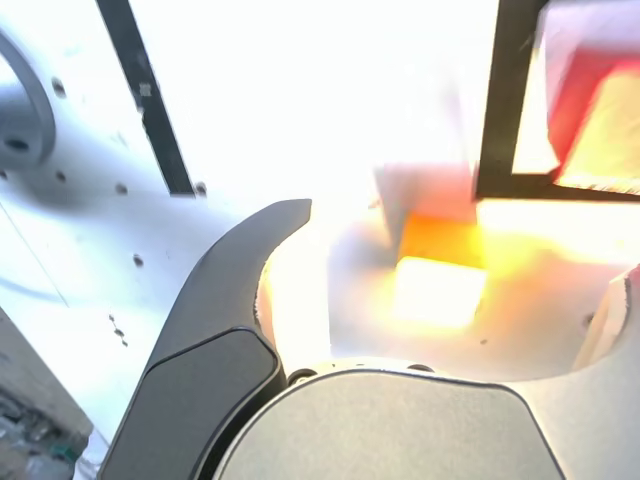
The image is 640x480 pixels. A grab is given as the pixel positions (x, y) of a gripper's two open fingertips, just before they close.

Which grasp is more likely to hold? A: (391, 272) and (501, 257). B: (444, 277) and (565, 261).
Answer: A

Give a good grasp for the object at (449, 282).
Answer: [[381, 249], [498, 267]]

